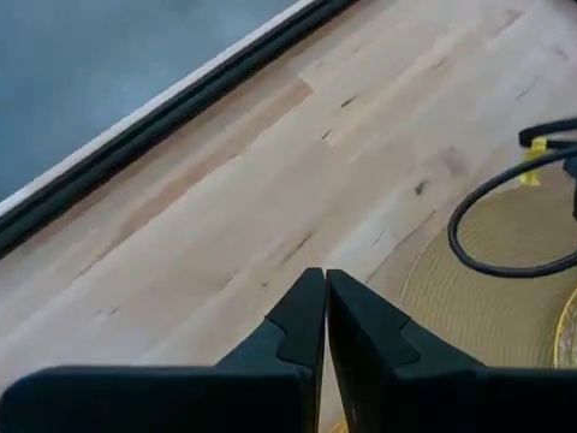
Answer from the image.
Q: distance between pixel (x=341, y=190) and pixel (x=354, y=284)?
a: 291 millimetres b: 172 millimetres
a: 291 millimetres
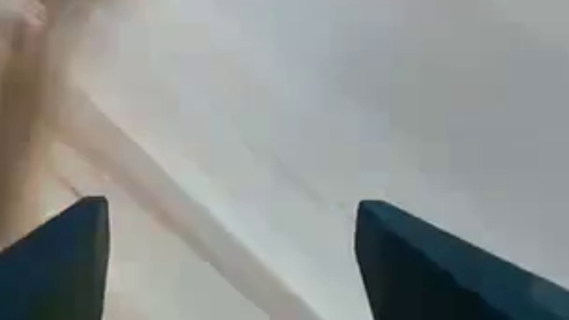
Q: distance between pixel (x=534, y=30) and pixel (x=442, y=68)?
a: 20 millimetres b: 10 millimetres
a: 20 millimetres
